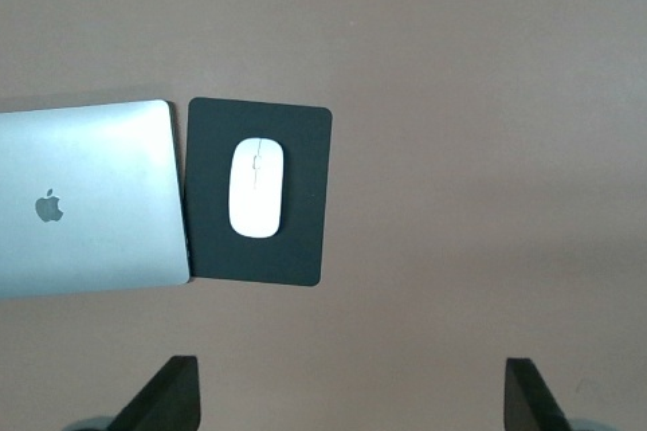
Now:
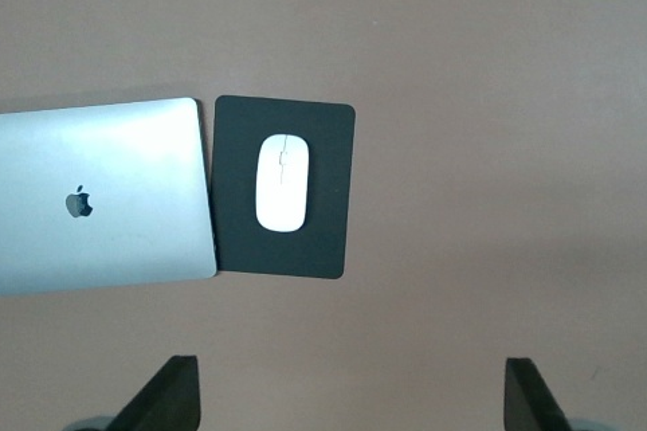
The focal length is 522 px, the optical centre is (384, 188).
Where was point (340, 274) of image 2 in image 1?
[317, 281]
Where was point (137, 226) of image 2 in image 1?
[108, 231]
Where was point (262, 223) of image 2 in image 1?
[236, 229]
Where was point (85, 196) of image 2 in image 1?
[55, 200]
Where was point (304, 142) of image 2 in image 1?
[278, 146]
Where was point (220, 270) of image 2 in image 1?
[193, 277]
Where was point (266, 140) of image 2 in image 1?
[240, 143]
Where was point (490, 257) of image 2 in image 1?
[471, 264]
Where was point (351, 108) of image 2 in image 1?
[327, 111]
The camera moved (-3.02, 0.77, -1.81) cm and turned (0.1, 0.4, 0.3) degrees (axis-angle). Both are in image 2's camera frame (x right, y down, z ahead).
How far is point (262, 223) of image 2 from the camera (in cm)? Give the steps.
Same point in image 1: (236, 229)
Lens distortion: small
With the camera's turn undone = (236, 229) rotated by (-0.1, -0.4, -0.3) degrees = (232, 231)
Parallax in x = 232 - 262 = -30 px
Pixels from centre = 232 - 384 = -152 px
Depth = (focal length * move right - pixels from centre * move ahead) / parallax = (522 * (-3.02) - (-152) * (-1.81)) / (-30) = (-1576.44 - 275.12) / (-30) = -1851.56 / (-30) = 61.7 cm
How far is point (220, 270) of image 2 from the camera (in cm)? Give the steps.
Same point in image 1: (193, 277)
Lens distortion: small
With the camera's turn undone = (193, 277) rotated by (-0.1, -0.4, -0.3) degrees = (189, 279)
Parallax in x = 189 - 220 = -31 px
Pixels from centre = 189 - 384 = -195 px
Depth = (focal length * move right - pixels from centre * move ahead) / parallax = (522 * (-3.02) - (-195) * (-1.81)) / (-31) = (-1576.44 - 352.95) / (-31) = -1929.39 / (-31) = 62.2 cm
